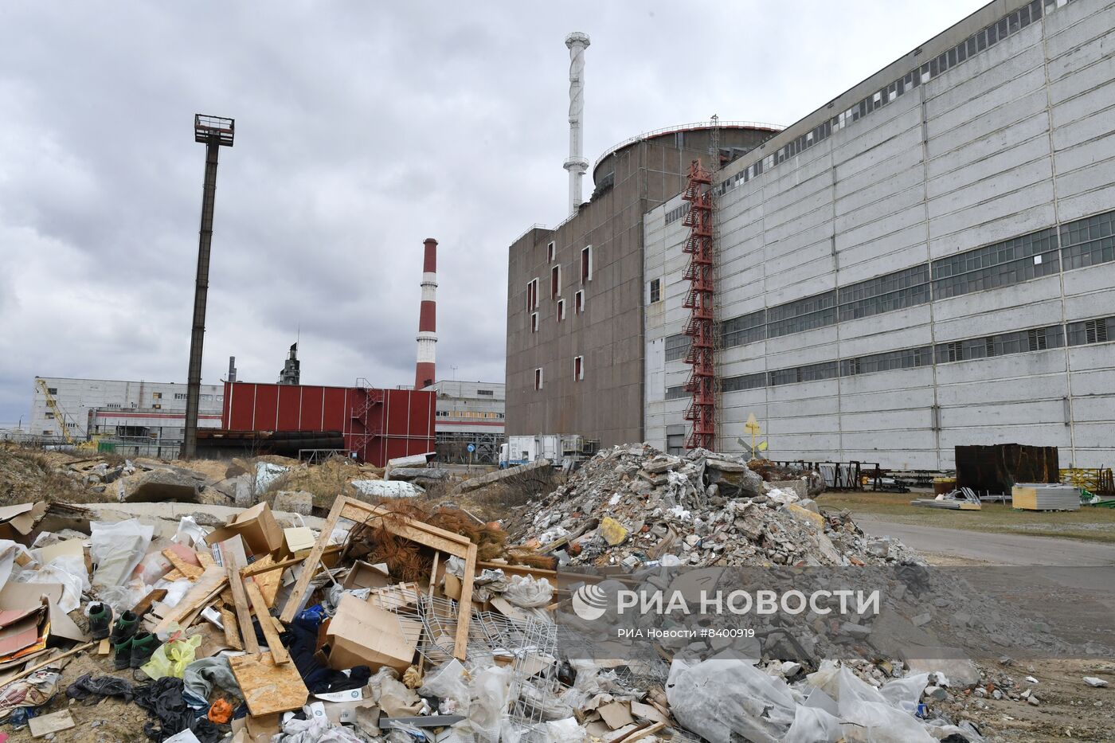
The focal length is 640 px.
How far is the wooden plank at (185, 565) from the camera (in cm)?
569.5
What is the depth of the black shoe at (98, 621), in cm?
460.9
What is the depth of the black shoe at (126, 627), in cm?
445.7
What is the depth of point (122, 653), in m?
4.324
